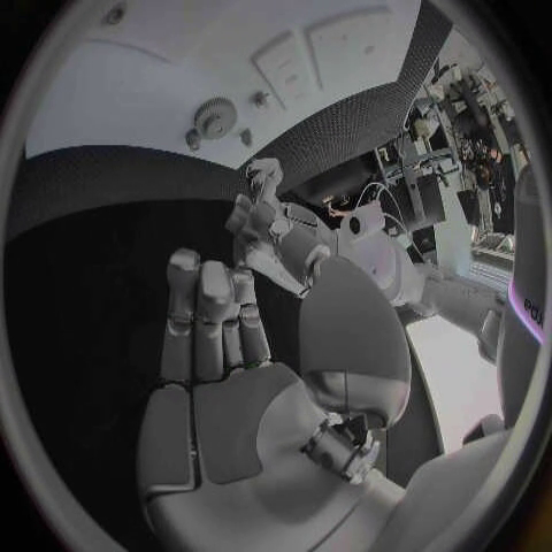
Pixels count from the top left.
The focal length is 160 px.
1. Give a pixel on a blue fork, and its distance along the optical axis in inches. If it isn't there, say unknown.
unknown
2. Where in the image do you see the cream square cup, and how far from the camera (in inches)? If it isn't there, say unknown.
unknown
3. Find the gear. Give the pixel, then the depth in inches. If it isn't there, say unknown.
column 214, row 115, 6.0 inches
